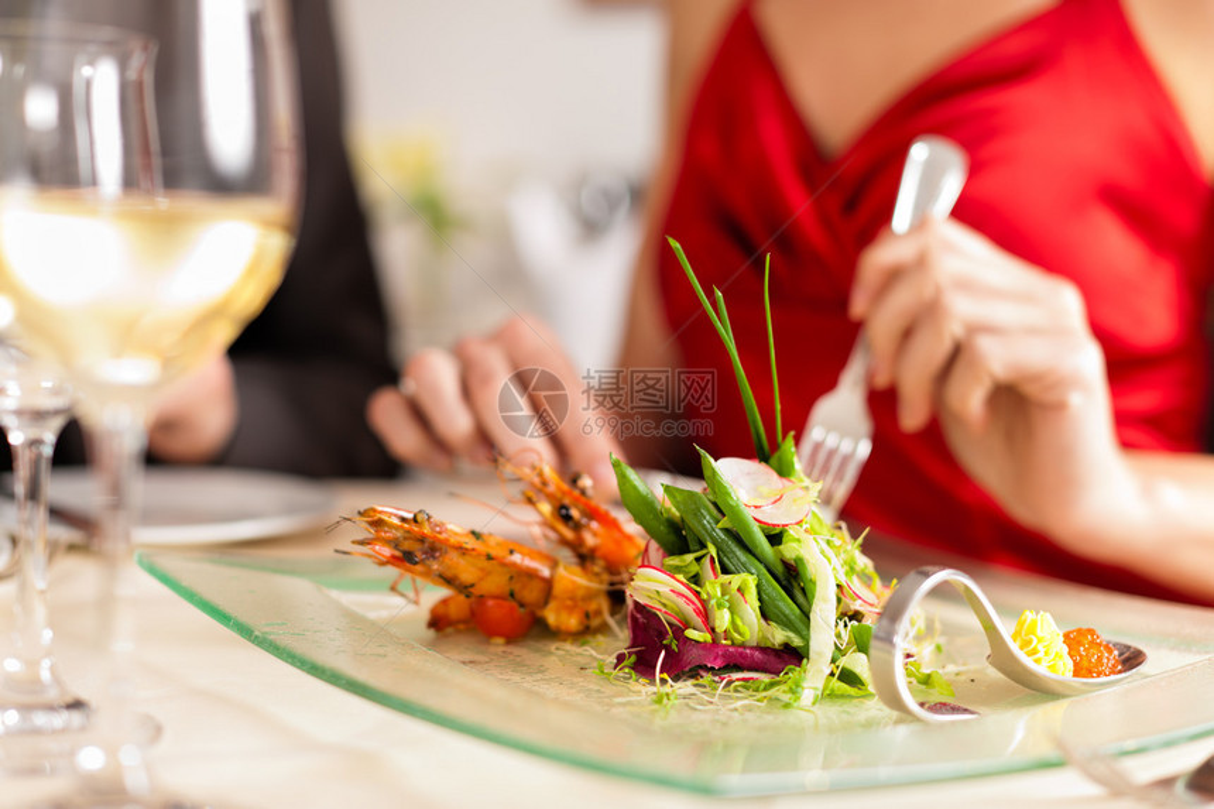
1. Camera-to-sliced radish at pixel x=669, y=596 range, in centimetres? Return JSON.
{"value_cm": 66.6}
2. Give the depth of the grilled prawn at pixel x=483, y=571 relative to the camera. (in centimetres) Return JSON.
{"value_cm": 72.5}
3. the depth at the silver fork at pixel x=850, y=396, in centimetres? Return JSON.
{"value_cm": 90.0}
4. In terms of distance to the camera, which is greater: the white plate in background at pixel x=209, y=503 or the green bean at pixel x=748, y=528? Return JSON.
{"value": "white plate in background"}
